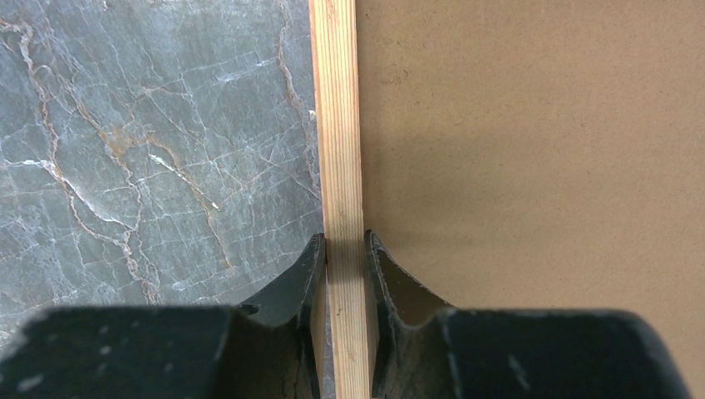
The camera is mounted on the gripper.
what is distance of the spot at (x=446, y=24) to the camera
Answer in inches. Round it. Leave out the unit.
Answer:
5
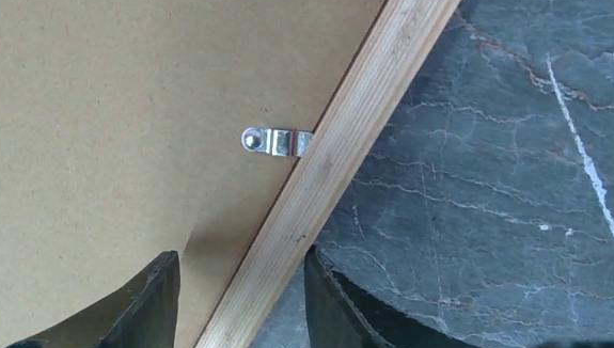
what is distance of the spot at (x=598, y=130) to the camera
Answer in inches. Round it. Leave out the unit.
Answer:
6
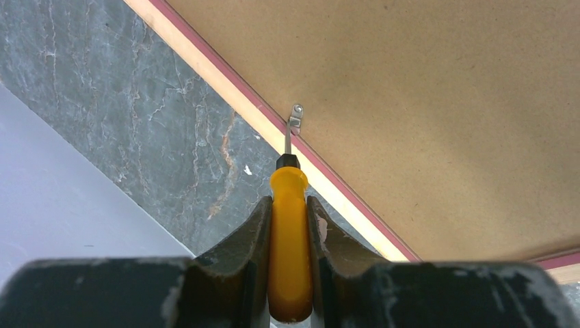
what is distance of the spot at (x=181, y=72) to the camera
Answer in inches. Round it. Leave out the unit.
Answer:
9
